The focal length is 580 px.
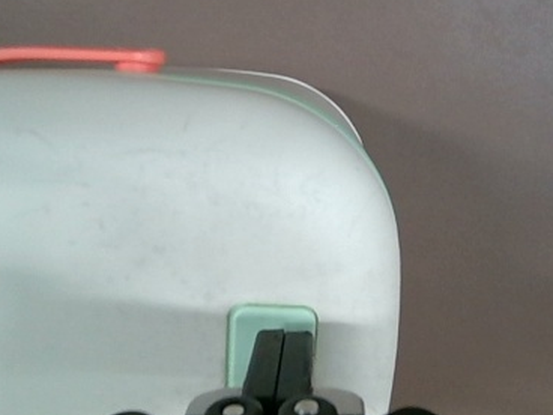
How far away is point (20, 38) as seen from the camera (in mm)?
336

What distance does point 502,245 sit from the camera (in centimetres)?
34.1

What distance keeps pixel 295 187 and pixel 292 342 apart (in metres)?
0.042

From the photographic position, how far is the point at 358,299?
17.0 cm

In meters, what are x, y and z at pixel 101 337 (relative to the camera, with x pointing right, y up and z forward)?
(-0.050, -0.037, 0.176)

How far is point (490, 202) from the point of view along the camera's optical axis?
1.099ft

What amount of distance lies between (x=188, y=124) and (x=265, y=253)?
0.139 feet

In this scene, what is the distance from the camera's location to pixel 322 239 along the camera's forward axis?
0.165 meters

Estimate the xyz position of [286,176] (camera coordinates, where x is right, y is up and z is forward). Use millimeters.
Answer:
(3, 9, 163)

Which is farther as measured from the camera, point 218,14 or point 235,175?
point 218,14

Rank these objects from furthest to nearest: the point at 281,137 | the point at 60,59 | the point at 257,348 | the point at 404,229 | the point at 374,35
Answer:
the point at 404,229, the point at 374,35, the point at 60,59, the point at 281,137, the point at 257,348

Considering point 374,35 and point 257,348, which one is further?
point 374,35

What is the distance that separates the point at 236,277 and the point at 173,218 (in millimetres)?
24

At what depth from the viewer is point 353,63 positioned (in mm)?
322

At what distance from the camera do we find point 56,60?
7.74 inches

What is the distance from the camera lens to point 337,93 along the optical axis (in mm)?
327

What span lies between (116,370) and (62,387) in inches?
0.71

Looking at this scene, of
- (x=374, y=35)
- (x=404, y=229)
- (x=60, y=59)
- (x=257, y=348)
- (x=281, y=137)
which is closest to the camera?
(x=257, y=348)

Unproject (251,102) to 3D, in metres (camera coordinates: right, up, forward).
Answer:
(-0.007, 0.031, 0.169)

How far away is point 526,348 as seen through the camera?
1.171 feet
